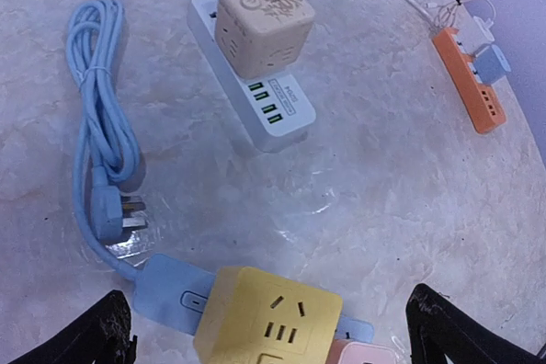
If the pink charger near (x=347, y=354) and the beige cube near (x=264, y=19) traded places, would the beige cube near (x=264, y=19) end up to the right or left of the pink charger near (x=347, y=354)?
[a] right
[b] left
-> a
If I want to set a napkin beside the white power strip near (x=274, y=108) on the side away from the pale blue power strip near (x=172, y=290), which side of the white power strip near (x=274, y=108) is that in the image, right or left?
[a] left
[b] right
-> b
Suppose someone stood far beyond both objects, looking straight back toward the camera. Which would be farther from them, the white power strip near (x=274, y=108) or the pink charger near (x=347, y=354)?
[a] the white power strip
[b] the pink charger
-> b
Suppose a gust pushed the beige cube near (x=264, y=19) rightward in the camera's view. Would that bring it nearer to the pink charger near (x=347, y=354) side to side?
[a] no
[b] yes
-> b
